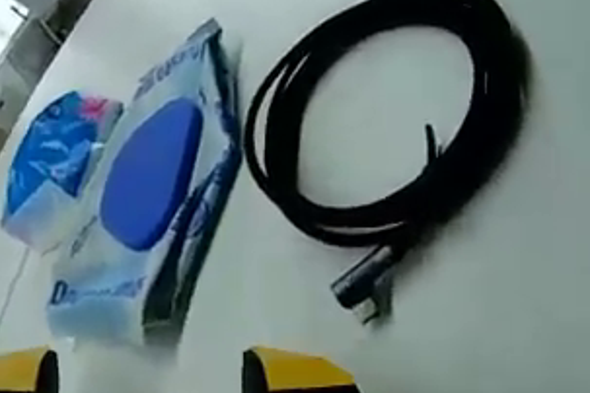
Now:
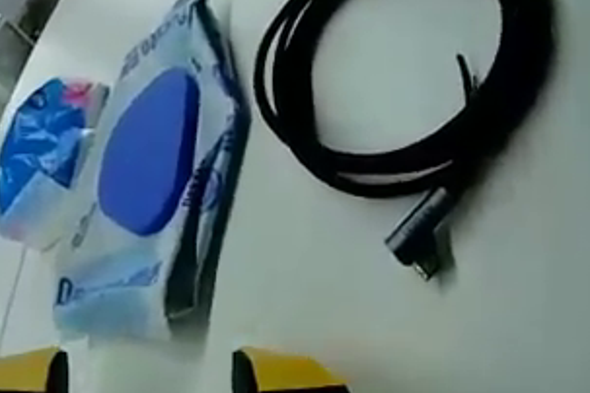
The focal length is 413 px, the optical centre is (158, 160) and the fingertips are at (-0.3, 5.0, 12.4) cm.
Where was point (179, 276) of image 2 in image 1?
[158, 292]
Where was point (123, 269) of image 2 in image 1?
[113, 279]
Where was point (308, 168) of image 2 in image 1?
[284, 212]
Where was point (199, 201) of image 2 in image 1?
[186, 226]
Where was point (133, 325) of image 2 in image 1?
[115, 331]
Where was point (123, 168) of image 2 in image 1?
[125, 186]
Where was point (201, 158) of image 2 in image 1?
[195, 186]
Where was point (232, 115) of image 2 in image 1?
[227, 151]
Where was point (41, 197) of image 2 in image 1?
[48, 203]
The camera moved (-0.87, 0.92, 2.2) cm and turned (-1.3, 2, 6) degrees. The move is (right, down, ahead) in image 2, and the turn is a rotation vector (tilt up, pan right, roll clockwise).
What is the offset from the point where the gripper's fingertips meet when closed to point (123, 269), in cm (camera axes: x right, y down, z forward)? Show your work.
In image 1: (113, 279)
Lens distortion: too large to triangulate
Depth ~ 21.3 cm
Right of the camera ~ -1.9 cm
Down from the camera ~ 5.8 cm
Offset = (right, down, depth) - fingertips = (-1.9, 5.8, 21.3) - (-0.3, 5.0, 12.4) = (-1.6, 0.8, 8.9) cm
Would the fingertips close on that exact spot? no
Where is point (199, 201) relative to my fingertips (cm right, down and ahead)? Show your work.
In image 1: (186, 226)
Lens distortion: small
Without the rotation = (186, 226) rotated by (1.3, -2, -6) degrees = (178, 214)
Disparity in x = 178 - 199 = -21 px
Pixels from centre = 178 - 158 = 20 px
Depth = (focal length * move right - pixels from centre * move ahead) / disparity = (413 * (-0.87) - 20 * 2.2) / (-21) = (-359.31 - 44) / (-21) = -403.31 / (-21) = 19.2 cm
Right of the camera = (x - centre x) * depth / focal length = (199 - 158) * 19.2 / 413 = 1.9 cm
Down from the camera = (y - centre y) * depth / focal length = (201 - 160) * 19.2 / 413 = 1.9 cm
Offset = (right, down, depth) - fingertips = (1.9, 1.9, 19.2) - (-0.3, 5.0, 12.4) = (2.2, -3.1, 6.8) cm
Would the fingertips close on that exact spot? no
